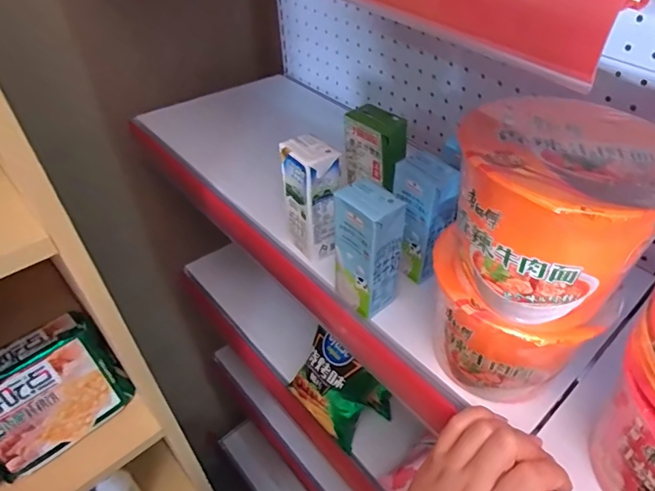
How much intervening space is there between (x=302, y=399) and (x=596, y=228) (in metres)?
0.541

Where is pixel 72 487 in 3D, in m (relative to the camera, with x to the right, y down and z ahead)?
(-0.281, 0.269, 0.542)

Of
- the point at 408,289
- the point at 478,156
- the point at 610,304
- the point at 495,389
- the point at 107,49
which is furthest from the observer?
the point at 107,49

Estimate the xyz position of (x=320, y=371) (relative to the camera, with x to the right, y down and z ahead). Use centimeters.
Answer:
(-0.9, 17.1, 63.4)

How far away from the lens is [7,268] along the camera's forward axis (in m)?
0.357

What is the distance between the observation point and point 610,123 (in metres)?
0.284

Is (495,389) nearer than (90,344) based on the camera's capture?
Yes

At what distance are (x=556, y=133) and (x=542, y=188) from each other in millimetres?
71

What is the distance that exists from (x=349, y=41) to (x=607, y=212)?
1.912ft

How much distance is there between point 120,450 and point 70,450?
5.6cm

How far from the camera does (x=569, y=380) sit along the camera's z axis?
37.9 centimetres

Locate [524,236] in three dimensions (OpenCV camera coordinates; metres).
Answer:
(0.107, -0.005, 0.242)

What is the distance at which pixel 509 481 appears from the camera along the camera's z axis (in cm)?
29.6

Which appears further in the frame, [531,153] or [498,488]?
[498,488]

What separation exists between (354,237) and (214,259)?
613 millimetres

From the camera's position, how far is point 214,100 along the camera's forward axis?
2.548 ft

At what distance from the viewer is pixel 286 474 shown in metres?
1.421

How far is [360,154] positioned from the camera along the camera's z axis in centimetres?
48.3

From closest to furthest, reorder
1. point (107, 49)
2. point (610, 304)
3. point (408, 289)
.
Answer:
point (610, 304) → point (408, 289) → point (107, 49)

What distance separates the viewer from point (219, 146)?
2.395ft

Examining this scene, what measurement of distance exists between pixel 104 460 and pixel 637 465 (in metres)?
0.544

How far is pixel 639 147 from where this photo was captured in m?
0.258

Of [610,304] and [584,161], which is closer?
[584,161]
